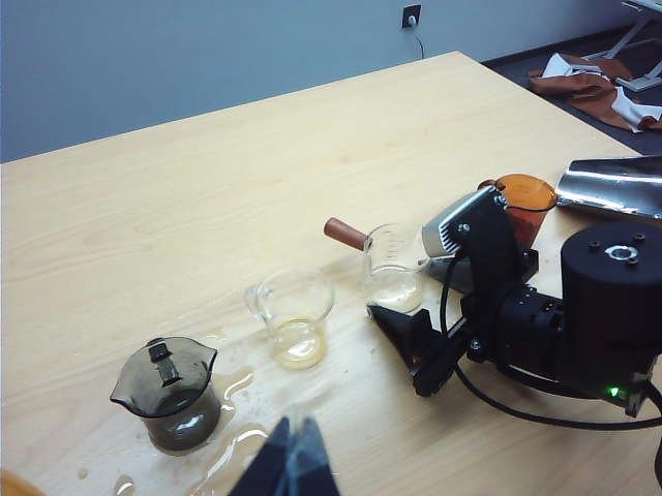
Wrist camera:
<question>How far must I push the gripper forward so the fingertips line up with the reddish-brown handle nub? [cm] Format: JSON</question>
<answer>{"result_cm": 32.5}</answer>
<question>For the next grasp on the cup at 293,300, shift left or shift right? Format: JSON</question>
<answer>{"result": "left"}</answer>
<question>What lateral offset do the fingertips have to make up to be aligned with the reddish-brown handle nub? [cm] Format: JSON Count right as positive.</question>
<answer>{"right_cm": 0.3}</answer>
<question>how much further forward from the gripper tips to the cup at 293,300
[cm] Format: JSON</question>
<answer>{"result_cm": 28.9}</answer>
